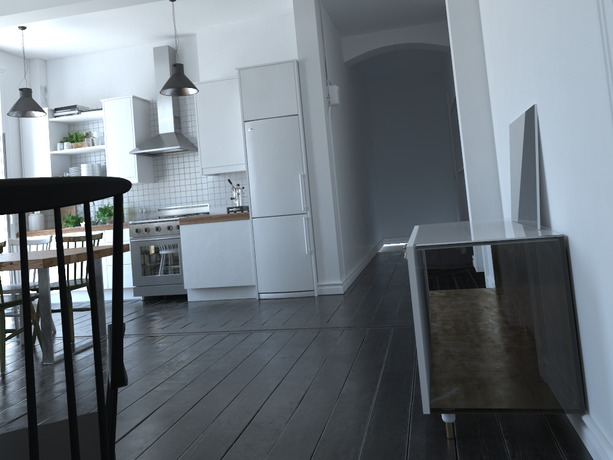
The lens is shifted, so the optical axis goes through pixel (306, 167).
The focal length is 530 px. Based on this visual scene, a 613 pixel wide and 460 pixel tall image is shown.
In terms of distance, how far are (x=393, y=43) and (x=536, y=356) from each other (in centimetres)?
478

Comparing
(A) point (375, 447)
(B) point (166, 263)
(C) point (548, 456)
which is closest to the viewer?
(C) point (548, 456)

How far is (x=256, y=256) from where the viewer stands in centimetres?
533

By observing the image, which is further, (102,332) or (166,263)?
(166,263)

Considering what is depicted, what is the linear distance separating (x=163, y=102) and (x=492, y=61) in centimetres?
423

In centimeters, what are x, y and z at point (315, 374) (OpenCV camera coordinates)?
(5, 112, 284)

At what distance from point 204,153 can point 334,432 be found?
13.5ft

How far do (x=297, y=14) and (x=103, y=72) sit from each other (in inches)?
114

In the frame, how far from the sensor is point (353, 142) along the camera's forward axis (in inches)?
285

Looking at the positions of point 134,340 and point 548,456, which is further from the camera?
point 134,340

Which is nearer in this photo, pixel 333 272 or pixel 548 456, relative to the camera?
pixel 548 456

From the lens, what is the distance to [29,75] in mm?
6864

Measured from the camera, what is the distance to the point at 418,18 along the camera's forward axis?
6.67m

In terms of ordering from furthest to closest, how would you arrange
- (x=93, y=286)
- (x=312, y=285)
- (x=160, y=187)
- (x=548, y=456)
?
1. (x=160, y=187)
2. (x=312, y=285)
3. (x=548, y=456)
4. (x=93, y=286)

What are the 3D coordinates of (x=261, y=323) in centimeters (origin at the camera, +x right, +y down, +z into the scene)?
(-36, 124, 419)

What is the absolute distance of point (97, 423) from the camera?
142 centimetres

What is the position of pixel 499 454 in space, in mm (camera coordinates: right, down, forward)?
(668, 995, 1823)

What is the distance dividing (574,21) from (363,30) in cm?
560

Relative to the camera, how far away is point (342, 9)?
20.0 ft

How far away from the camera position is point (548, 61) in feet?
6.11

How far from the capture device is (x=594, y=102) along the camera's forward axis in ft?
4.66

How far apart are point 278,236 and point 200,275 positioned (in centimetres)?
95

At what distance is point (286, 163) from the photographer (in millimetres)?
5281
